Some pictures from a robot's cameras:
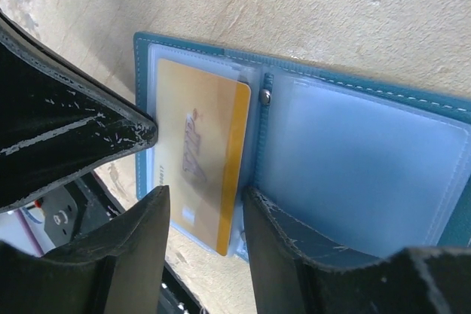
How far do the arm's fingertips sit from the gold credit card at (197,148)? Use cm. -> about 2.2cm
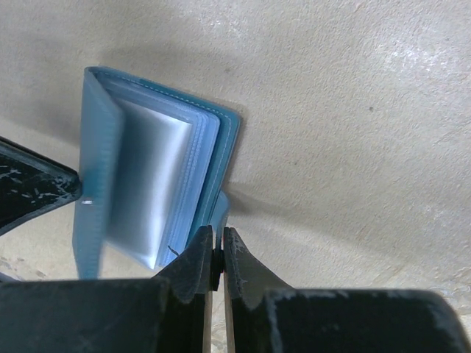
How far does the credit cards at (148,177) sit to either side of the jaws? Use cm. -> left by 3.9cm
